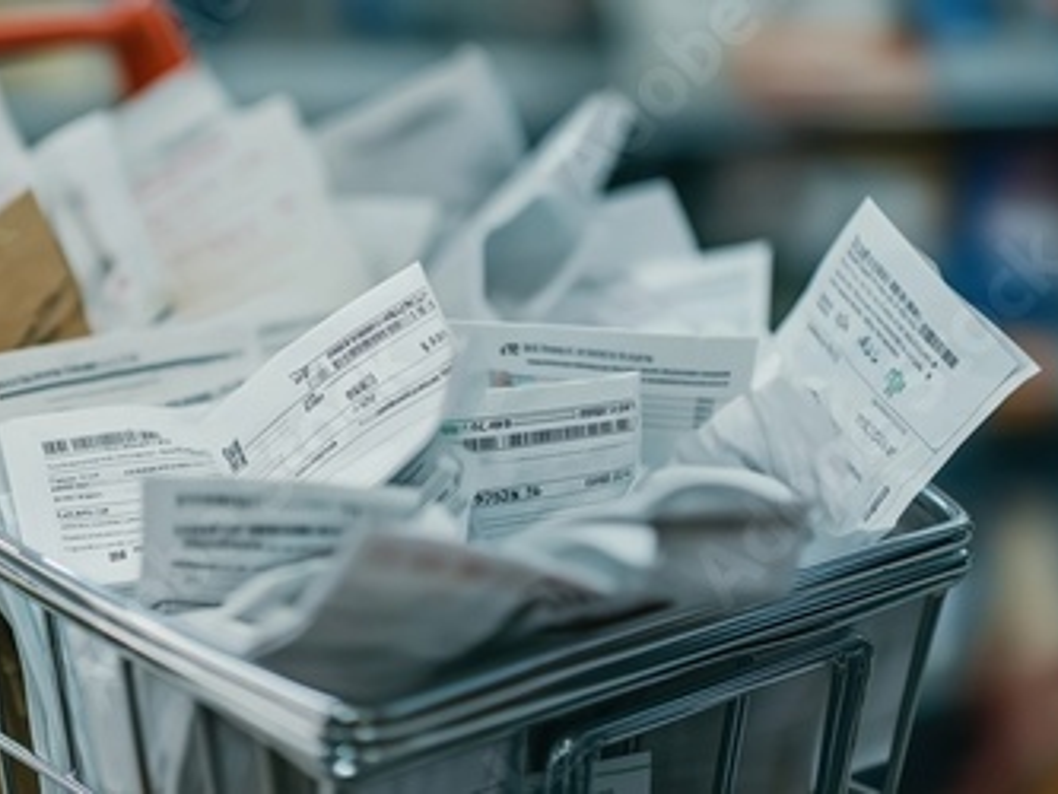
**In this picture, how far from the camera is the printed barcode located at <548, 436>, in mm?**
1240

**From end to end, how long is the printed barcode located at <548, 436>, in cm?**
6.9

